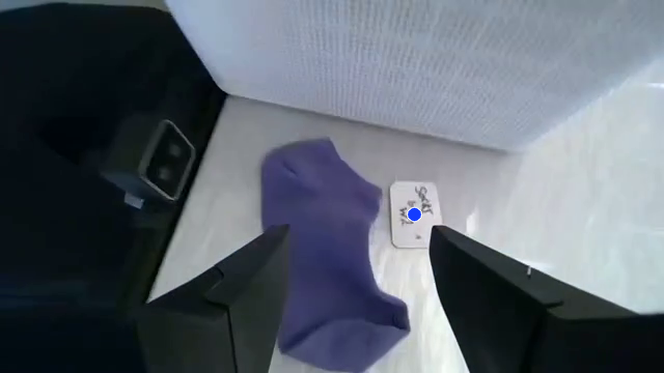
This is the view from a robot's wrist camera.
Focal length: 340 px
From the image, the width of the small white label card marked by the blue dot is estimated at four centimetres.
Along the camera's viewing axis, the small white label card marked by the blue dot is twenty-five centimetres out.
